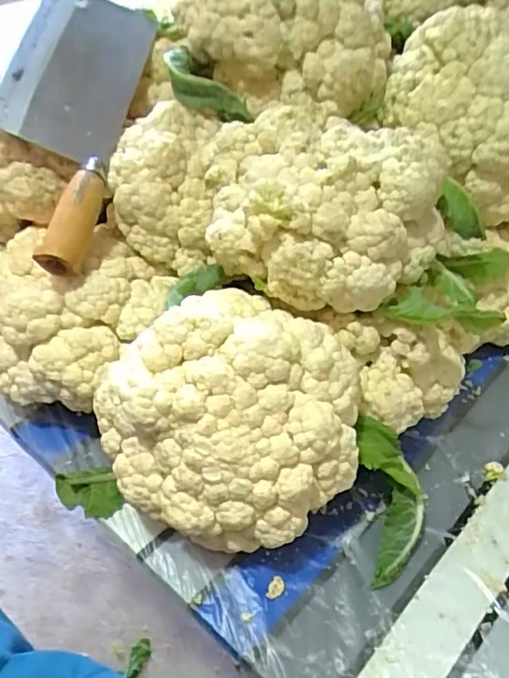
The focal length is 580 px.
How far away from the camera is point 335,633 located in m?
0.400

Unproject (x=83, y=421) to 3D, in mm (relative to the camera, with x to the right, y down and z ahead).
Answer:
(-151, 73, 508)

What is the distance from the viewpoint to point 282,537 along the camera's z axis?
39.5cm

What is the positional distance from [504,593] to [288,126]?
0.387 meters

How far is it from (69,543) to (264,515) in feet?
1.878

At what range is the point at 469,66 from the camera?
1.686 feet

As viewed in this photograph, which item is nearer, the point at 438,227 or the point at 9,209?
the point at 438,227

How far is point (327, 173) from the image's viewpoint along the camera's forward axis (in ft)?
1.390

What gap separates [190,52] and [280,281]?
22.8 cm

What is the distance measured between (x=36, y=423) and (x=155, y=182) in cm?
23.1

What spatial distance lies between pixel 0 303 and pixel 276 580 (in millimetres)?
303

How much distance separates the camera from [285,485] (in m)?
0.381

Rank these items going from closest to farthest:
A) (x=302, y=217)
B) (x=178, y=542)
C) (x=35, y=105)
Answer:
(x=302, y=217) < (x=178, y=542) < (x=35, y=105)

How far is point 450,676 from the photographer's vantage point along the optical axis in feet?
1.265

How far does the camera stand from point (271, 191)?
40.6cm

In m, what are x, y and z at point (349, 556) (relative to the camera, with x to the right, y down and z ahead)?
(0.076, 0.173, 0.446)

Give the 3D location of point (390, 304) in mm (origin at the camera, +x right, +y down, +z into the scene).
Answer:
(103, -24, 448)

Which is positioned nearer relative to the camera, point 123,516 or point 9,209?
point 123,516

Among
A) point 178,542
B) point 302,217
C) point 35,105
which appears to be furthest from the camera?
point 35,105

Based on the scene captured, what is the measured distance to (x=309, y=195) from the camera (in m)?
0.413

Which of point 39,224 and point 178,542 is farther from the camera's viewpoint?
point 39,224

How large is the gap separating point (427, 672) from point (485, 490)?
0.169 meters

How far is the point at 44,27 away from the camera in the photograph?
497 mm
